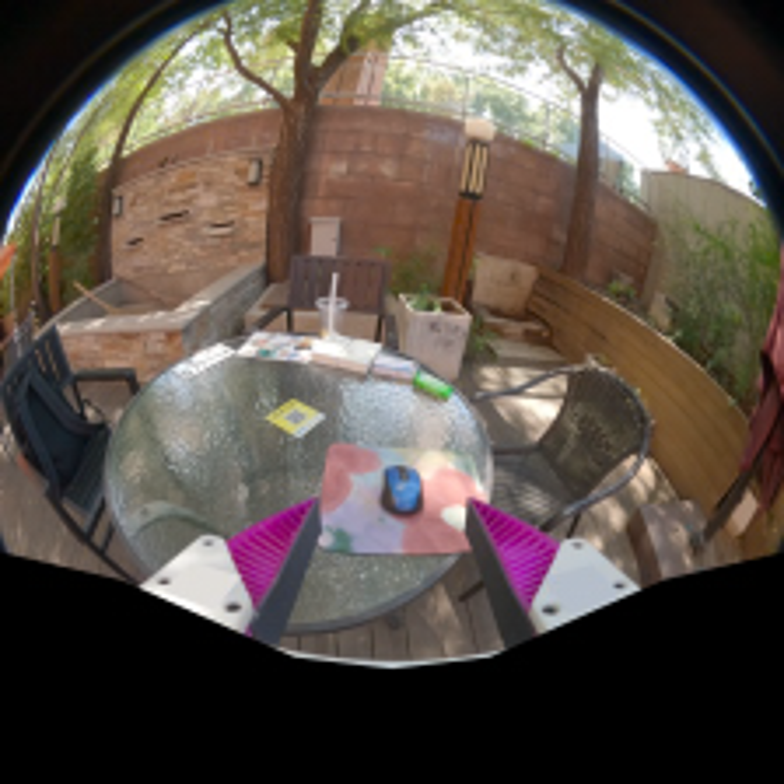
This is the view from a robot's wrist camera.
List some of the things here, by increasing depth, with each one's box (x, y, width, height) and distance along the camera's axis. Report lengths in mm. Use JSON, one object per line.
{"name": "blue computer mouse", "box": [382, 466, 42, 48], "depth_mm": 411}
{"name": "floral mouse pad", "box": [318, 444, 168, 109], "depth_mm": 466}
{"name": "green object", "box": [413, 371, 39, 28], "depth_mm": 704}
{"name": "white book", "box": [312, 336, 70, 38], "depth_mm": 751}
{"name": "clear cup with straw", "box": [315, 273, 35, 67], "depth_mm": 804}
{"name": "black patio chair", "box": [472, 368, 179, 171], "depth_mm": 958}
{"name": "black patio chair", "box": [252, 256, 147, 94], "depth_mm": 1406}
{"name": "wooden lamp post", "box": [441, 119, 53, 182], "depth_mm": 1871}
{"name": "white planter", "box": [399, 294, 73, 88], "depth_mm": 2023}
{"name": "white planter", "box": [472, 252, 67, 66], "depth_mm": 3511}

